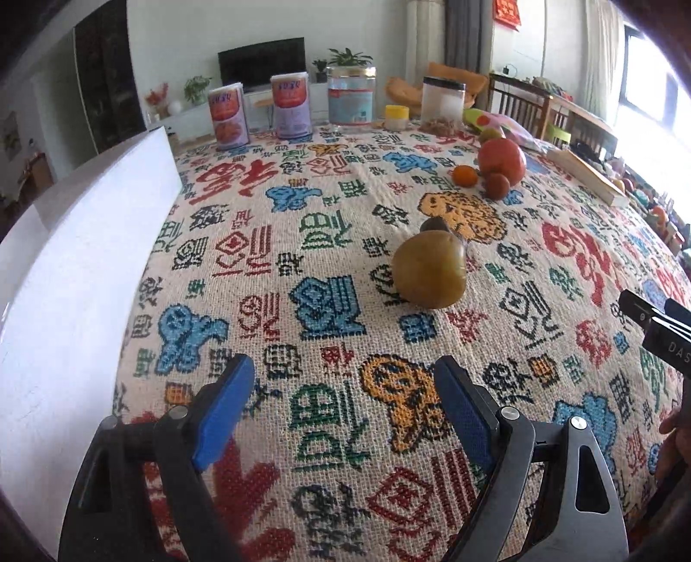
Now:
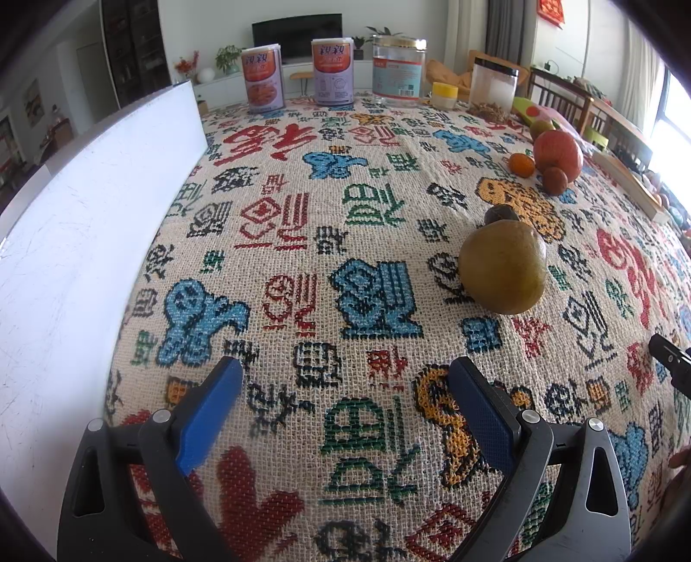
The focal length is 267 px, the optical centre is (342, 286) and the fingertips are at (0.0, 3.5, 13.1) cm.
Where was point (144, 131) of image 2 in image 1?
[128, 180]
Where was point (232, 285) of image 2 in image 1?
[212, 306]
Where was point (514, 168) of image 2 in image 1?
[457, 180]
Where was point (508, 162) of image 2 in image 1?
[452, 175]
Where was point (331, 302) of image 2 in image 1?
[291, 313]
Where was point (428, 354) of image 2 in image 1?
[371, 346]
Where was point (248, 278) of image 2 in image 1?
[225, 299]
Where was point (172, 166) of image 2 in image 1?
[154, 208]
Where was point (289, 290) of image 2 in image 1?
[258, 307]
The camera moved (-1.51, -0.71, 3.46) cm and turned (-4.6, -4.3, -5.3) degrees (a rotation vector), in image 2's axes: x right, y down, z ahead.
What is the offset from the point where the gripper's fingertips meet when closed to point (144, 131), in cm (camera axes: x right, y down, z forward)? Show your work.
Same point in image 1: (128, 180)
Lens distortion: too large to triangulate
Depth: about 14.2 cm
Right of the camera: about -15.8 cm
Down from the camera: about -12.4 cm
From the fingertips = (right, down, depth) - fingertips = (-15.8, -12.4, 14.2) - (0.0, 3.5, 13.1) = (-15.8, -15.9, 1.1) cm
Between the fingers? no
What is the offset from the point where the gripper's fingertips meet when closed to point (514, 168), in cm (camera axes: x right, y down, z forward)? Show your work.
Same point in image 1: (457, 180)
Lens distortion: too large to triangulate
Depth: about 22.2 cm
Right of the camera: about 18.4 cm
Down from the camera: about -12.6 cm
From the fingertips = (right, down, depth) - fingertips = (18.4, -12.6, 22.2) - (0.0, 3.5, 13.1) = (18.4, -16.1, 9.1) cm
Between the fingers? no
